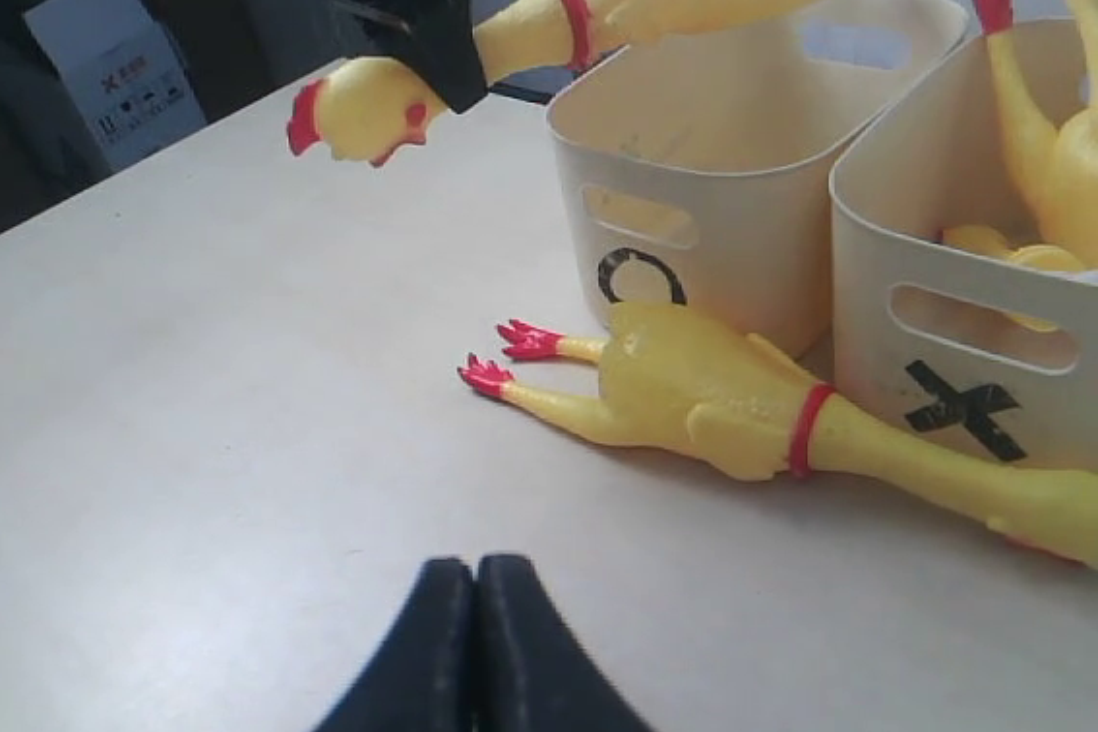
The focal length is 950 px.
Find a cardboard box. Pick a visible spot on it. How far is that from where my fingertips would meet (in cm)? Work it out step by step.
Where the fingertips would meet: pixel (471, 623), depth: about 12.0 cm
Cardboard box: pixel (113, 51), depth: about 167.4 cm
Ahead = object depth - fingertip depth = 167.4 - 12.0 = 155.4 cm
Right of the fingertips: about -63.0 cm
Down from the fingertips: about -58.6 cm
Straight-line distance = sqrt(ahead^2 + right^2 + down^2) = sqrt(155.4^2 + (-63.0)^2 + (-58.6)^2) = 177.6 cm
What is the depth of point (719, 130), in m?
0.70
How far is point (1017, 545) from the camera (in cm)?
44.4
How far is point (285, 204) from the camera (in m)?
0.86
